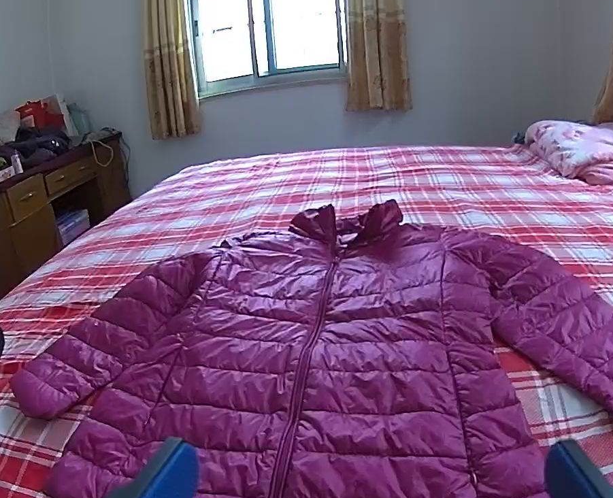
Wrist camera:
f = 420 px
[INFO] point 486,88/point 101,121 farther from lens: point 101,121
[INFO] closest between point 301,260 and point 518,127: point 301,260
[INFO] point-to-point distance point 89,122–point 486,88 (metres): 2.58
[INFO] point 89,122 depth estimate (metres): 2.60
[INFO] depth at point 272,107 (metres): 2.45
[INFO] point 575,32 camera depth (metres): 1.80
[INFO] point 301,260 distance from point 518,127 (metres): 2.14
